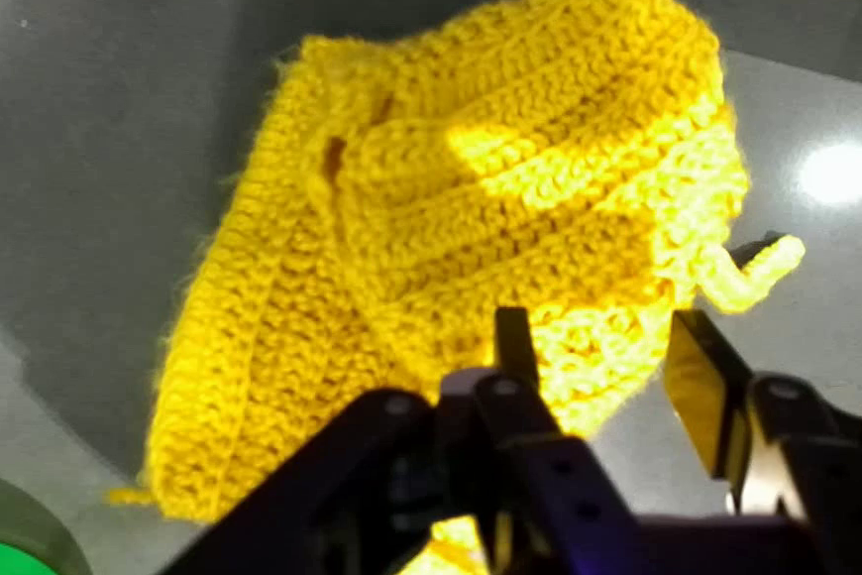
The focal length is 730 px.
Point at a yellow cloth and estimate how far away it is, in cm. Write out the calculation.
Location: (476, 222)
Opposite edges: (184, 301), (743, 165)
Size in pixels = sqrt((743 - 184)^2 + (301 - 165)^2) = 575 px
Real size: about 18.1 cm
Depth = focal length * real size / size in pixels = 730 * 18.1 / 575 = 23.0 cm
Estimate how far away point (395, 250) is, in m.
0.216
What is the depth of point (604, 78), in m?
0.221
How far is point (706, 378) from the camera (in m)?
0.147
